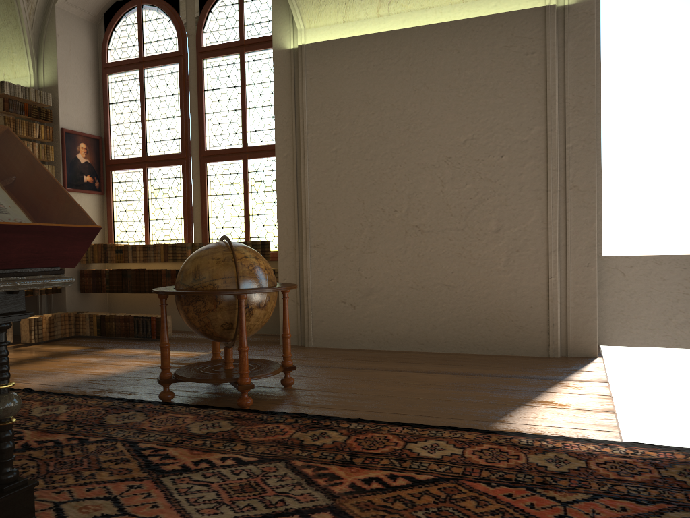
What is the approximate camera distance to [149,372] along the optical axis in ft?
21.4

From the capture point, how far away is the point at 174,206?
985 centimetres

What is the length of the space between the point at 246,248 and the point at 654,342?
5.26 metres

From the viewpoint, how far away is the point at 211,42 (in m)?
9.46

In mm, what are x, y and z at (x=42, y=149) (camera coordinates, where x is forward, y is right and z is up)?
(9205, -4656, 1871)

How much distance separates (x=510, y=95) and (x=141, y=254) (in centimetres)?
590

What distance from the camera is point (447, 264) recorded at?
7264mm

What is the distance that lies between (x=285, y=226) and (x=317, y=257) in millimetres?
675

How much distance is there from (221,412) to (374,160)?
158 inches

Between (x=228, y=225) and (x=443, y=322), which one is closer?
(x=443, y=322)

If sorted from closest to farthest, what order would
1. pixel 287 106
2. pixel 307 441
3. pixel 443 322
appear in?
pixel 307 441
pixel 443 322
pixel 287 106

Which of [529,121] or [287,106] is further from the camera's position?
[287,106]

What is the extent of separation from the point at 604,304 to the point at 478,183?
2290 millimetres

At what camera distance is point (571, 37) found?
6740 millimetres

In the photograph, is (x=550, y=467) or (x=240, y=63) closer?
(x=550, y=467)

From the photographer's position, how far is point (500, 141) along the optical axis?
22.9ft

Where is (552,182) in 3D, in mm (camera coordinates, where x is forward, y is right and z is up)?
(6791, 2355, 1005)

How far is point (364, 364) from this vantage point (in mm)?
6685

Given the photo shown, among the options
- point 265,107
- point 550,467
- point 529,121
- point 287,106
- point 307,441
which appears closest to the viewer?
point 550,467

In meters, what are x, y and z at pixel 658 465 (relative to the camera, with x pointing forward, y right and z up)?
(3.41, 1.79, -1.11)

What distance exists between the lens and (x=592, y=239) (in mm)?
6747

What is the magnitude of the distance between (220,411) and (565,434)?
8.45 ft

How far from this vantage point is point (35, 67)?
31.3ft
